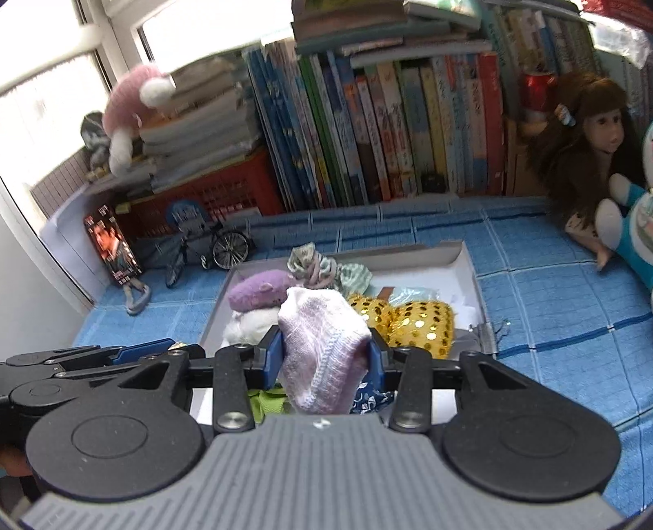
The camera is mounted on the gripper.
What depth would a depth sensor at the camera report for the spot at (366, 181) in cm? Roughly is fine. 48
If you measured straight from the spot at (83, 174) to the spot at (580, 183) with a ruler, what would you get in cm? Roughly is fine. 86
Find a pink plush. Give the pixel, then the depth in cm. (135, 106), 38 cm
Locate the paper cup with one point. Not in frame.
distance camera the gold sequin pouch
In cm, please. Roughly is fine. 23
Point to the shallow white box. (466, 262)
Locate the purple plush with one point. (257, 292)
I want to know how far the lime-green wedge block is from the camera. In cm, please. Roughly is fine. Lime-green wedge block not found.
